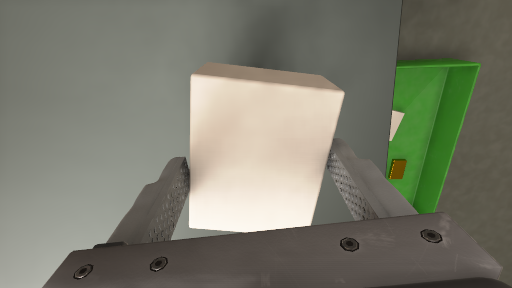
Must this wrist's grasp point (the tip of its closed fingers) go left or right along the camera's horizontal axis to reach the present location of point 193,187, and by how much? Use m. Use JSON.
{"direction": "left", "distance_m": 0.038}

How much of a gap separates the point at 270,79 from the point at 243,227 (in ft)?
0.313

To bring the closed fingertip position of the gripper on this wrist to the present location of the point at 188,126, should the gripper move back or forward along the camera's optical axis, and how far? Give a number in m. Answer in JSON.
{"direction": "forward", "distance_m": 0.136}

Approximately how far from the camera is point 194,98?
5.25 inches

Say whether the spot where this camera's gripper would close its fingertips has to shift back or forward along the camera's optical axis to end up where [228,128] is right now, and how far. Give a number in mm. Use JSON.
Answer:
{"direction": "back", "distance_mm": 23}

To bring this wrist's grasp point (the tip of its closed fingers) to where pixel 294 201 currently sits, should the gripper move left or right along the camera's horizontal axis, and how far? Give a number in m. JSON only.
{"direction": "right", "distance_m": 0.023}

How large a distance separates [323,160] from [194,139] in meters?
0.074

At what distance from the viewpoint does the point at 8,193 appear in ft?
1.105

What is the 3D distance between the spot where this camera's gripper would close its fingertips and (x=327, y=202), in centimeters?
21.5

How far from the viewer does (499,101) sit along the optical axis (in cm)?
108.9

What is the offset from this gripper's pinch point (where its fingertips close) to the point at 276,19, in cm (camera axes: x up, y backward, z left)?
(13.3, -9.0, -1.9)

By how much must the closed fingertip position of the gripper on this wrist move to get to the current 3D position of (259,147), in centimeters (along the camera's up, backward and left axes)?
(0.9, 1.8, -0.1)

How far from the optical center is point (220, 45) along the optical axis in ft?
0.863

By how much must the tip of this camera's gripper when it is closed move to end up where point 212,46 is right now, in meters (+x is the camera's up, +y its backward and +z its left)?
(0.111, -0.100, 0.045)

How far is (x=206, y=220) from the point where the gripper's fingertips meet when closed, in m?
0.050

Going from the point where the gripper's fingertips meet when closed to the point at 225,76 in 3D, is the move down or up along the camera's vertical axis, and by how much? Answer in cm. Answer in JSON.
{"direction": "up", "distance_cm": 4.6}

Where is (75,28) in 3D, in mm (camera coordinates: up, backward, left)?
(114, -256, 179)

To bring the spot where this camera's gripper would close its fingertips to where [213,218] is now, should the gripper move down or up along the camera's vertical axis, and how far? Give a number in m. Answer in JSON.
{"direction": "down", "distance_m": 0.036}

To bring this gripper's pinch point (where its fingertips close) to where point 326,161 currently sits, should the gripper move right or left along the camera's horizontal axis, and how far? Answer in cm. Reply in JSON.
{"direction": "right", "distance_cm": 4.0}

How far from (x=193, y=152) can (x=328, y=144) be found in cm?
7.6
